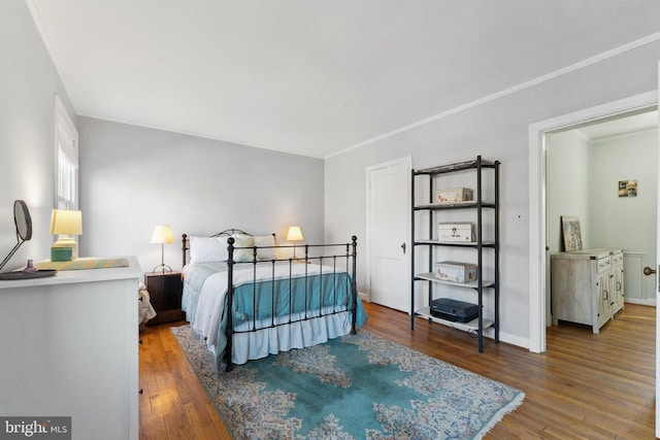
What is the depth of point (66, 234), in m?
2.037
